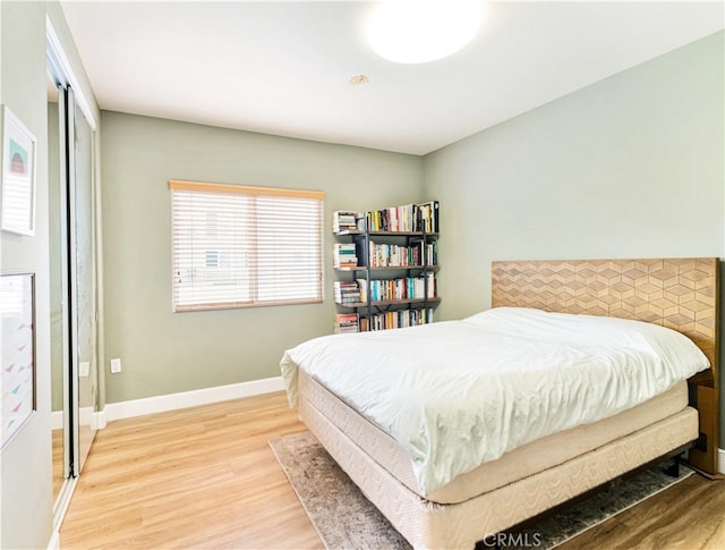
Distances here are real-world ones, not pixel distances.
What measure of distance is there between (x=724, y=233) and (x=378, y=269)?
2.61 meters

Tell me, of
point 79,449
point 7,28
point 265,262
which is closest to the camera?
point 7,28

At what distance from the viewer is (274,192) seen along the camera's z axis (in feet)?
11.6

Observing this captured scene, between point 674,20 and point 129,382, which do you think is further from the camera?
point 129,382

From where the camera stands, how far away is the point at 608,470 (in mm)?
1723

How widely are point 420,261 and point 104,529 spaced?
10.8 feet

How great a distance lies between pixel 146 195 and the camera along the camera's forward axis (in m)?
3.07

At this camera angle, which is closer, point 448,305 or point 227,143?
point 227,143

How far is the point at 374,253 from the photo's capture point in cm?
376

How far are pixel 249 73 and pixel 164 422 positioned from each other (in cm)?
269

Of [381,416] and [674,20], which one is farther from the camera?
[674,20]

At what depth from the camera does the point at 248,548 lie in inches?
62.6

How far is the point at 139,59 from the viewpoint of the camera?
2.22 m

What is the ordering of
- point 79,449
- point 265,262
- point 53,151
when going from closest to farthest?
point 53,151 → point 79,449 → point 265,262

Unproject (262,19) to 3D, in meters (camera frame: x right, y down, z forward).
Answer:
(-0.52, -1.32, 1.88)

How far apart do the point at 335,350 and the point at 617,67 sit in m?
2.59

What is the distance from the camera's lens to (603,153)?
2.59 metres

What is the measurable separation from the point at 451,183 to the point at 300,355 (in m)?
2.64

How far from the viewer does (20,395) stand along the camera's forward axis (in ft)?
3.96

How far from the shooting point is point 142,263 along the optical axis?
3070 mm

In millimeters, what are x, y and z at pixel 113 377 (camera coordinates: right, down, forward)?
(-2032, 833, 2969)

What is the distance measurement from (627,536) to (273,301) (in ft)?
9.83

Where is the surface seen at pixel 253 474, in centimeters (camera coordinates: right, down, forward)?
(-65, 119, 216)
